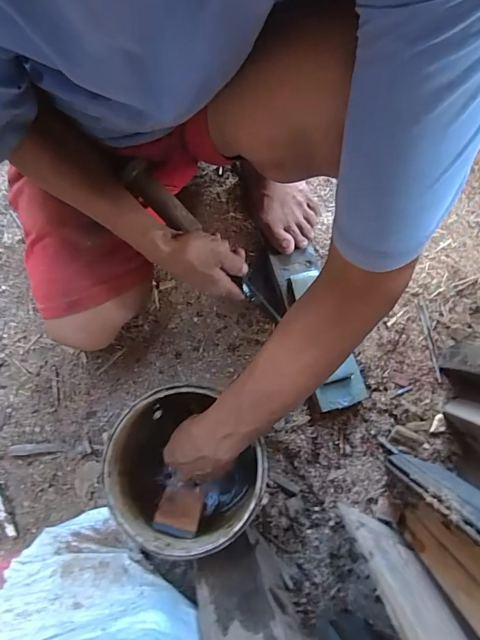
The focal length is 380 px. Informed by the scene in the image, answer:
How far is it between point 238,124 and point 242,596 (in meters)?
0.466

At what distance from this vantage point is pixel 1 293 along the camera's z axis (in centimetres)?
65.8

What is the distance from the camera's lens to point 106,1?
22.6 cm

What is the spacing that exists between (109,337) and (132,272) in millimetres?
113

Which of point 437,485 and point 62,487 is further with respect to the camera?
point 62,487

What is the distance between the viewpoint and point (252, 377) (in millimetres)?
371

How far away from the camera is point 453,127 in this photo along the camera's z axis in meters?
0.218

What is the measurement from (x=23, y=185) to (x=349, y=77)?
43.6cm

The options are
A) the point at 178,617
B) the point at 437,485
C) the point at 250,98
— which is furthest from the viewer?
the point at 437,485

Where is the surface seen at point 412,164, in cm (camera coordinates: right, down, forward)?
(10.4, -9.4, 23.1)

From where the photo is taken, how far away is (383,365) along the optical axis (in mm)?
625

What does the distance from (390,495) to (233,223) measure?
505 mm

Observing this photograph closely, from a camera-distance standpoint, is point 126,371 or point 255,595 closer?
point 255,595

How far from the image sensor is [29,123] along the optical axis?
0.396 metres

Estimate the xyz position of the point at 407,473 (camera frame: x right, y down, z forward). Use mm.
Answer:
(231, 212, 531)

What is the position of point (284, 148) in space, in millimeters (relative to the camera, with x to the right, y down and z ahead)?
(35, -136, 304)

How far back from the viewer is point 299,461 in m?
0.594

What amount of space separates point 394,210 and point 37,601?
53.8 centimetres

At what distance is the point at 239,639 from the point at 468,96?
0.471 m

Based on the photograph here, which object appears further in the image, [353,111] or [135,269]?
[135,269]

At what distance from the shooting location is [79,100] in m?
0.369

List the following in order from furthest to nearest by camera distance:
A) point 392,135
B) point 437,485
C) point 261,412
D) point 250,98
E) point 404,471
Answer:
point 404,471
point 437,485
point 261,412
point 250,98
point 392,135

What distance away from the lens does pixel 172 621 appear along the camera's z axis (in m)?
0.397
